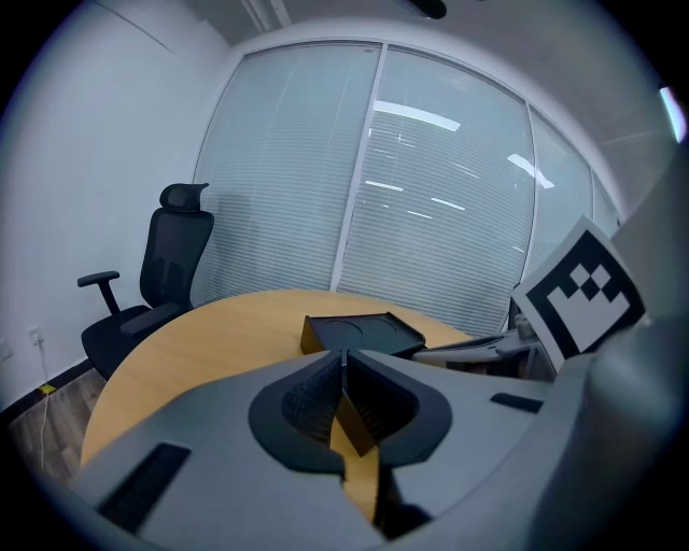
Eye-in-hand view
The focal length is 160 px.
the point at (x=378, y=143) z distance from camera:
649 millimetres
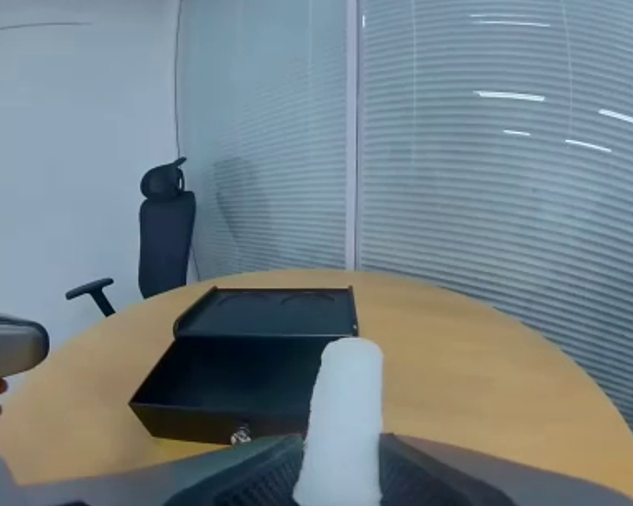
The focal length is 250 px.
the point at (x=253, y=224) z distance from camera:
1085 millimetres
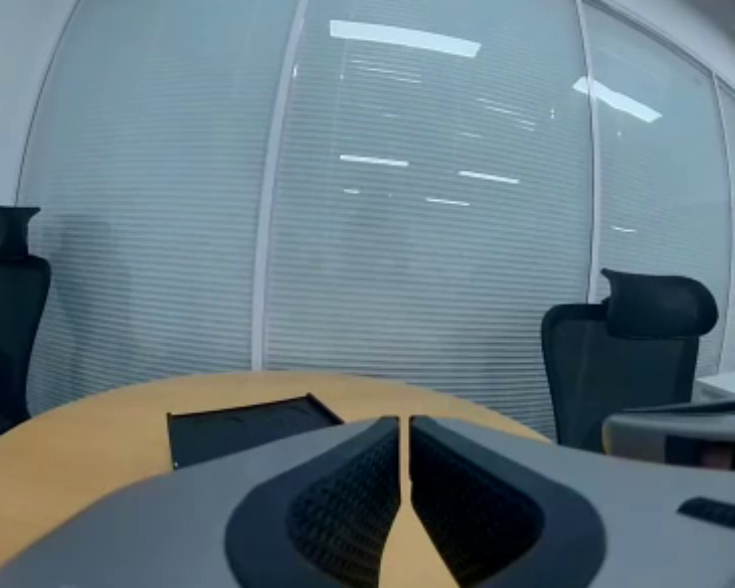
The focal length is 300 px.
the point at (x=546, y=268) z distance from camera:
897 millimetres
